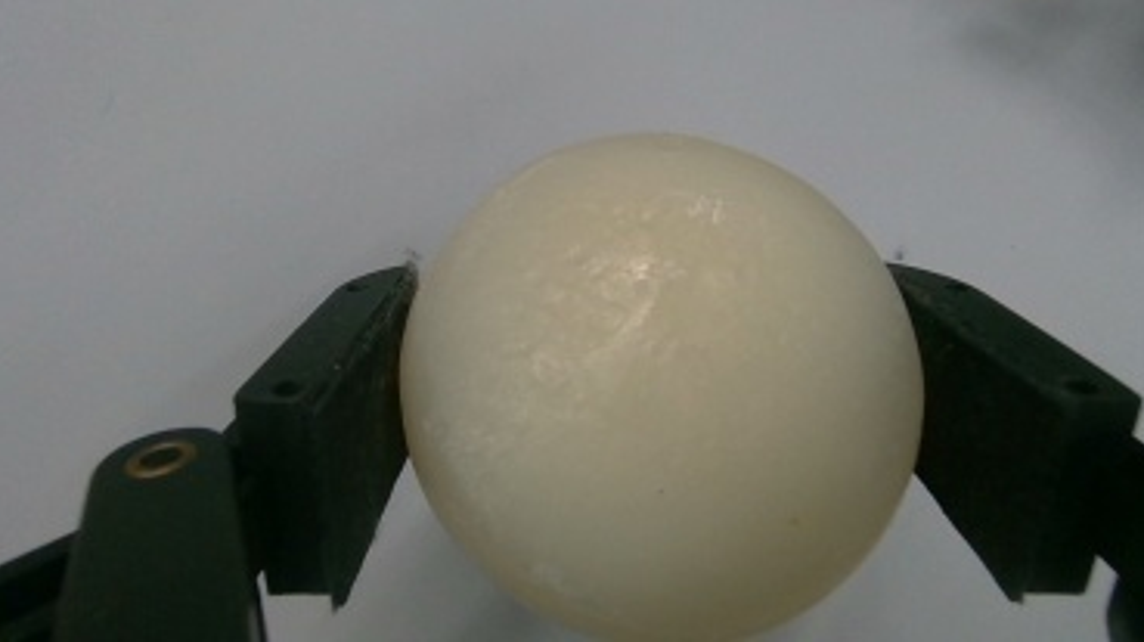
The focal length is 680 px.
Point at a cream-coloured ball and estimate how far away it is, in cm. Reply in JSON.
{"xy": [665, 383], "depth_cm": 7.0}
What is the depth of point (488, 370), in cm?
7.4
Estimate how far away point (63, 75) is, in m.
0.197
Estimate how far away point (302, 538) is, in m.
0.068
